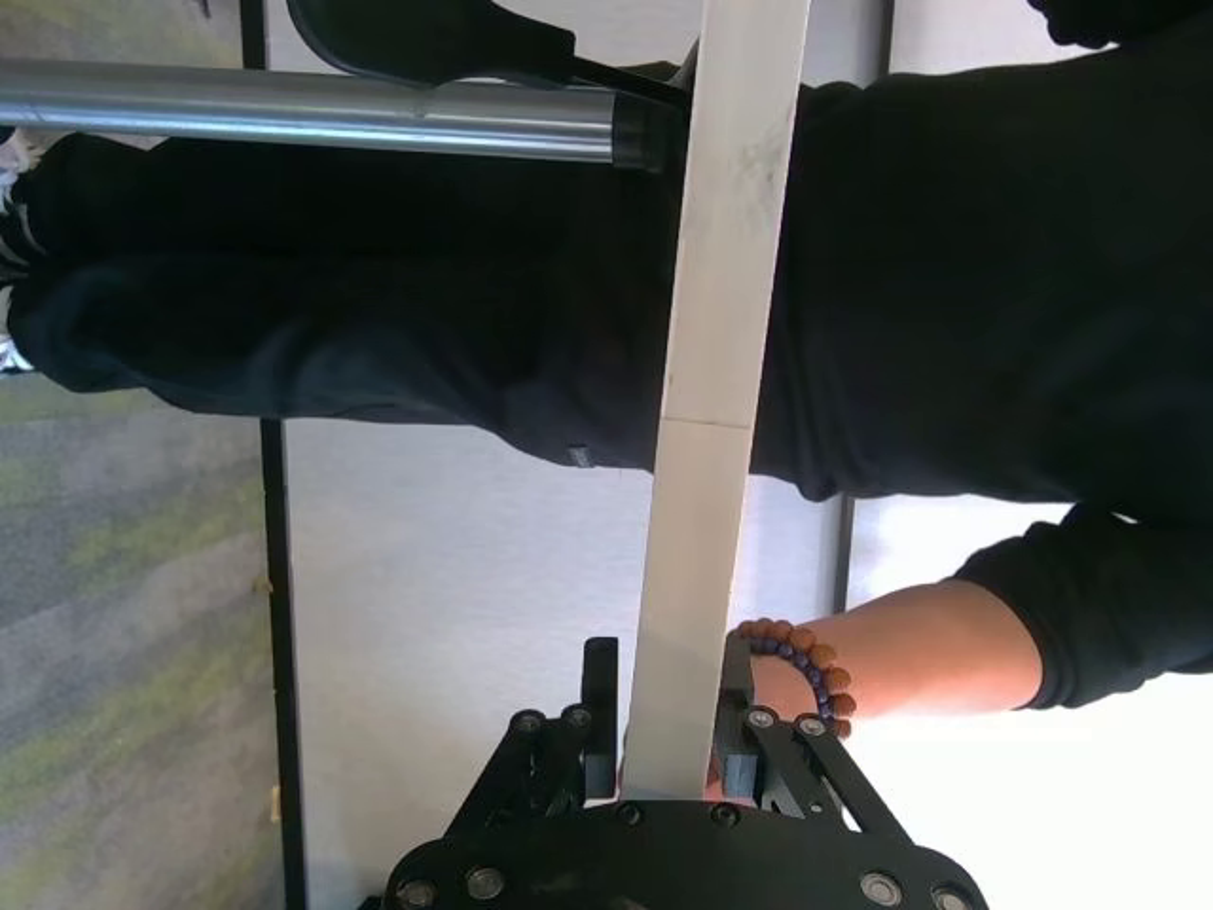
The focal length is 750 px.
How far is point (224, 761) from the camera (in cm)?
125.5
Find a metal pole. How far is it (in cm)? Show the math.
Pixel: (465, 118)
Opposite edges: (304, 143), (308, 75)
Apparent size = sqrt((308 - 304)^2 + (143 - 75)^2) = 68 px
Actual size: about 2.6 cm
Distance = focal length * actual size / apparent size = 750 * 2.6 / 68 = 28.7 cm
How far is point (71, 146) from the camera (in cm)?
73.2
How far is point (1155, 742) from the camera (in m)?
1.15
